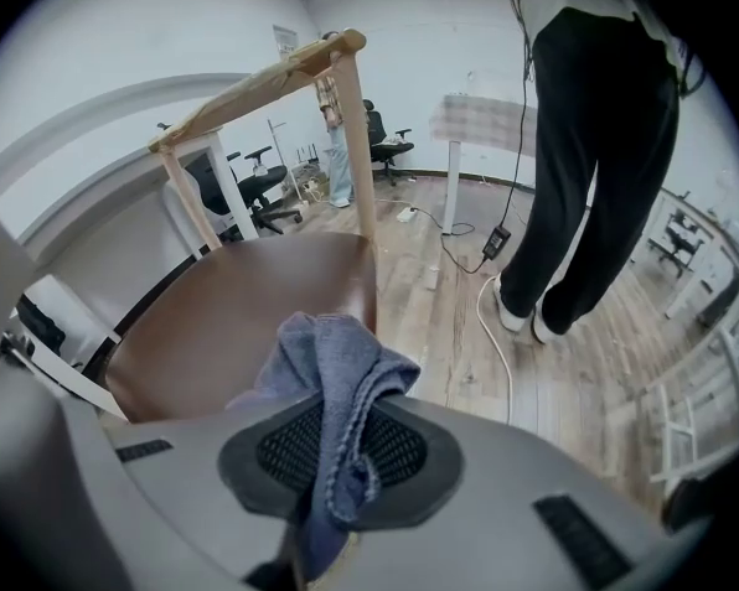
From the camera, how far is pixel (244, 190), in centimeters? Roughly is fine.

The depth is 103 cm.

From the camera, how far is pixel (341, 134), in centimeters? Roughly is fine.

The depth is 129 cm.

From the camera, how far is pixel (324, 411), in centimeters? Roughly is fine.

The depth is 8 cm.

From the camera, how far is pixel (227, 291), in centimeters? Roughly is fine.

The depth is 21 cm.

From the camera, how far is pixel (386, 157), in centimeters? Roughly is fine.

The depth is 207 cm.

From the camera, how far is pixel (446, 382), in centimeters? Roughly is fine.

The depth is 52 cm.

